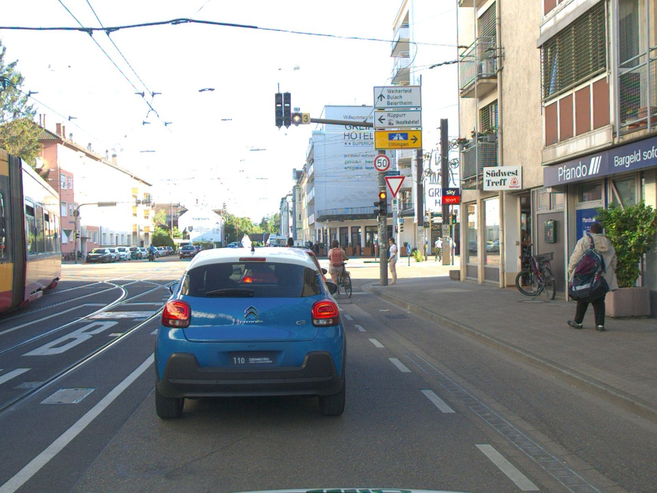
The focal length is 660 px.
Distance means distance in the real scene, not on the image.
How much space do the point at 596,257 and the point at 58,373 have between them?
7.65 metres

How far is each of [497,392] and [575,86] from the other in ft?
27.1

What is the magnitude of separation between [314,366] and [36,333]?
8.01 m

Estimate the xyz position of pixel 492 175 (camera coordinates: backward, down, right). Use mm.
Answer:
(-17923, -1837, 4444)

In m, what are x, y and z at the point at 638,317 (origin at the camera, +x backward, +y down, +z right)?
(-11.36, 1.16, 5.29)

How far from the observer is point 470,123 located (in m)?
22.2

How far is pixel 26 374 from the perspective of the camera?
796 centimetres

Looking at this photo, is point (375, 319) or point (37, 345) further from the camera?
point (375, 319)

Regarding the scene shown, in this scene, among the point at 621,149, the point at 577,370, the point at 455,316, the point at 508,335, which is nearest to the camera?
the point at 577,370

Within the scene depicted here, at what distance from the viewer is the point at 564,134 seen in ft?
45.1

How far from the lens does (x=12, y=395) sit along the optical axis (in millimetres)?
6773

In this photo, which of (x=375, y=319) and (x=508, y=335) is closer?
(x=508, y=335)

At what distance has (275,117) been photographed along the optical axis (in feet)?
75.5

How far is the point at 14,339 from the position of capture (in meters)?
11.0

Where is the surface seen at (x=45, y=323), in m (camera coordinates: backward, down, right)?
(-12.98, 1.43, -5.54)

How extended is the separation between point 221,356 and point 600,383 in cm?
396

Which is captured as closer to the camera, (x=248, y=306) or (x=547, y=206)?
(x=248, y=306)

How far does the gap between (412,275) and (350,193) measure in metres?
44.9

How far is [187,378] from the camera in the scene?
5453 millimetres

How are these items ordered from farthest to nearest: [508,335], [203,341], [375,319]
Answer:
[375,319] > [508,335] > [203,341]

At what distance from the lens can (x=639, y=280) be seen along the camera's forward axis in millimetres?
12091

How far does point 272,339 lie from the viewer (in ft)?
18.1

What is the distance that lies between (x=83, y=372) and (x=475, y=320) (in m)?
6.95
